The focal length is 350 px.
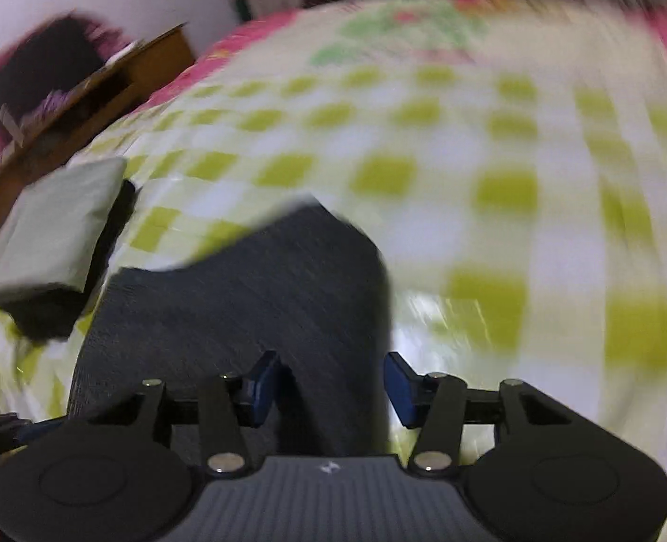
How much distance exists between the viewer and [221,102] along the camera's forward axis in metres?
0.530

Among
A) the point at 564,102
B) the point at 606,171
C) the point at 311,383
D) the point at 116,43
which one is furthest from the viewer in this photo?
the point at 116,43

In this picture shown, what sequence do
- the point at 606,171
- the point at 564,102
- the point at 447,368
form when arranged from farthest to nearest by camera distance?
the point at 564,102, the point at 606,171, the point at 447,368

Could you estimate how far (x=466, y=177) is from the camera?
0.271 m

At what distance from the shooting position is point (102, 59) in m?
1.231

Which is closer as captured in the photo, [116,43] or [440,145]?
[440,145]

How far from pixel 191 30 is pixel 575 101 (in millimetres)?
2258

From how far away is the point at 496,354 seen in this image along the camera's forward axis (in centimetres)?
17.5

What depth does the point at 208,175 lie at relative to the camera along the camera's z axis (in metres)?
0.385

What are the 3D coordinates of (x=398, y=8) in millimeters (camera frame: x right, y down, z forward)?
(173, -693, 726)

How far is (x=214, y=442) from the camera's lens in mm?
62

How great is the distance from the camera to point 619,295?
0.547 ft

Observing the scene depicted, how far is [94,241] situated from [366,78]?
1.359ft

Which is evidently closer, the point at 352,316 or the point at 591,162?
the point at 352,316

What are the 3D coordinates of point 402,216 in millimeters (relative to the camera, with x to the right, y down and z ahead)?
(53, -41, 263)

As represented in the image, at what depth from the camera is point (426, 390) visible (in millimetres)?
96

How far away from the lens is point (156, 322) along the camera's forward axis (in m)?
0.183

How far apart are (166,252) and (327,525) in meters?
0.322

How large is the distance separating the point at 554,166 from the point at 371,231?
173 mm

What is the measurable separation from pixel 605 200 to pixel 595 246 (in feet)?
0.182

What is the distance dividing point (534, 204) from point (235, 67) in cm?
71.6

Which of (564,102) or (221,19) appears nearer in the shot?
(564,102)

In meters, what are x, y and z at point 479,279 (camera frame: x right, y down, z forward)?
(0.092, 0.005, 0.209)
